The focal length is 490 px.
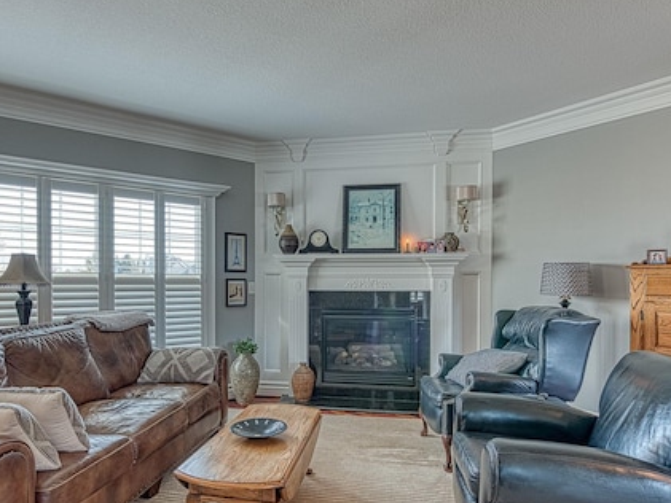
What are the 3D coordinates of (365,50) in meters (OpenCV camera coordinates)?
(0.18, -1.30, 3.32)

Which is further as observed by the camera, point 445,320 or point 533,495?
point 445,320

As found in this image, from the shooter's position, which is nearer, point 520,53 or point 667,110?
point 520,53

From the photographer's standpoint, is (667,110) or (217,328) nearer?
(667,110)

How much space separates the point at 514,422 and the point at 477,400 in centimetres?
20

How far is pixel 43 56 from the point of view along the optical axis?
3207 mm

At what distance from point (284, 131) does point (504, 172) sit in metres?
2.25

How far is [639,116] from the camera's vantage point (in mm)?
4343

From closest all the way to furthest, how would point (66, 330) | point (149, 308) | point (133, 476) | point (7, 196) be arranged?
point (133, 476), point (66, 330), point (7, 196), point (149, 308)

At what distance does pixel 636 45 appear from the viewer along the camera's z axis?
11.3ft

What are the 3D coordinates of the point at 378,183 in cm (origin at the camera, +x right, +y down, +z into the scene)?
(43, -70, 535)

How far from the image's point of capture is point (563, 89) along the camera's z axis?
13.9 ft

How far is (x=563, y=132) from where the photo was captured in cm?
483

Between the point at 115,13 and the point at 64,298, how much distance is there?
8.13 ft

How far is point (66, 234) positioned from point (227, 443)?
8.93 ft

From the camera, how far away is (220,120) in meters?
4.69

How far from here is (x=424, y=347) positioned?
5089mm

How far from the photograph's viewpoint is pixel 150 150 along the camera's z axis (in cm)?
472

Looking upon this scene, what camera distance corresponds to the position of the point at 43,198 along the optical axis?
400 centimetres

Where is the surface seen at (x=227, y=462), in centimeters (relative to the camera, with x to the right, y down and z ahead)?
(-50, 98, 218)

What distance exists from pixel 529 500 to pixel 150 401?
2.18 m

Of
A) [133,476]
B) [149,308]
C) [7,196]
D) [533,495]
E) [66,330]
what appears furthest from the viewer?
[149,308]

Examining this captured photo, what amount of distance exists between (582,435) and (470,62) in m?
2.47
